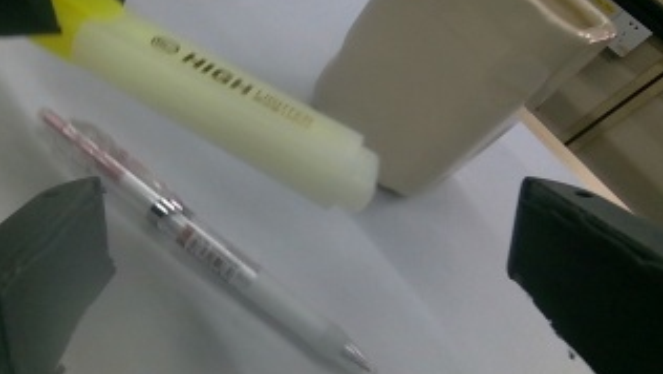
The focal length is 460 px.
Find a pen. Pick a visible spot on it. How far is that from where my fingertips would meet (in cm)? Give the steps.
Where the fingertips would meet: at (303, 191), depth ≈ 11.2 cm
Pen: at (84, 143), depth ≈ 16.0 cm
Forward = object depth − fingertip depth = 16.0 − 11.2 = 4.8 cm
Right of the fingertips ≈ -7.3 cm
Down from the fingertips ≈ -1.4 cm
Total distance = √(forward² + right² + down²) = √(4.8² + (-7.3)² + (-1.4)²) = 8.8 cm
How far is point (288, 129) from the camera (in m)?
0.109
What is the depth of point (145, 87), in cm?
11.0
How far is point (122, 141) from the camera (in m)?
0.179
